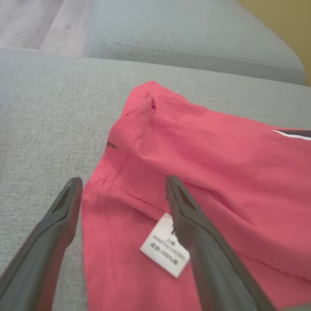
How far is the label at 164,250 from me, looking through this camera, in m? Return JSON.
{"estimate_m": 0.122}

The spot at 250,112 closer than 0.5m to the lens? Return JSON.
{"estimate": true}

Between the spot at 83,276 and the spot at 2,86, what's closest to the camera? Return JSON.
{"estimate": "spot at 83,276"}

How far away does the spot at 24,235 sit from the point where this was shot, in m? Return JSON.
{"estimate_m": 0.119}

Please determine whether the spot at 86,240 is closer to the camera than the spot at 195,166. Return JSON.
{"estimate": true}

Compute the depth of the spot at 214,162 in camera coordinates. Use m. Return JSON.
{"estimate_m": 0.166}

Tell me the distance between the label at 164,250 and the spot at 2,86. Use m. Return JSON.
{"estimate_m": 0.232}

